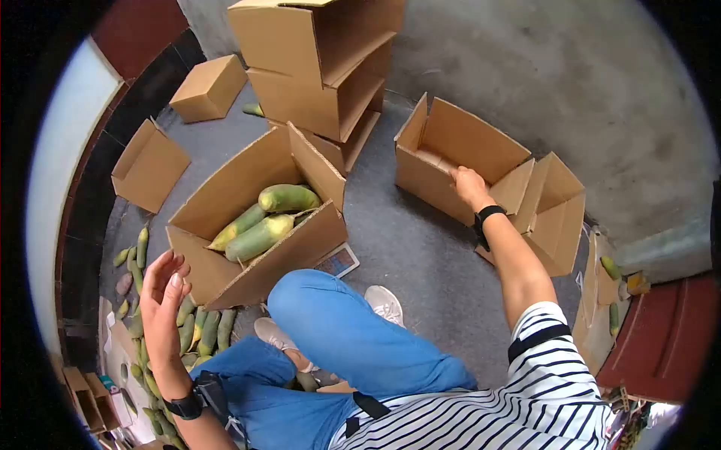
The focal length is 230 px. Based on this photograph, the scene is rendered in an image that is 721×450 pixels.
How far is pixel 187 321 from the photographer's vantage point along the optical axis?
56.7 cm

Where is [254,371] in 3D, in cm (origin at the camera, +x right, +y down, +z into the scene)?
(-25.5, 28.7, 37.0)

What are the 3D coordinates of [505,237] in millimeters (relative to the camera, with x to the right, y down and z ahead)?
(208, 5, 335)

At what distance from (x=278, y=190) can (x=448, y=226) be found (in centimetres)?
56.2

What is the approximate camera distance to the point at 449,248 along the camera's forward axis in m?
0.755

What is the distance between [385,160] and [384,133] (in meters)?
0.120

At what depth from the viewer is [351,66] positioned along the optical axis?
41.5 cm

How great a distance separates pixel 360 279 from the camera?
71.5cm

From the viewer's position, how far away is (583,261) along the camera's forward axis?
2.395 feet

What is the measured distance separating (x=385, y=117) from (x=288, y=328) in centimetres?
81.6

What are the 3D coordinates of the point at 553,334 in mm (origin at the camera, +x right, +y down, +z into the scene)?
(202, 116, 188)

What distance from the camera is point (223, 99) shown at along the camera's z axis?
810mm

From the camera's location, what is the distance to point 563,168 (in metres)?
0.543

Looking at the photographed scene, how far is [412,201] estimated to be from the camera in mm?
790

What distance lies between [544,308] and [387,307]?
18.93 inches

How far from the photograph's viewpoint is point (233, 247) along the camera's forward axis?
17.43 inches

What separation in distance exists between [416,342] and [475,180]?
1.144 feet
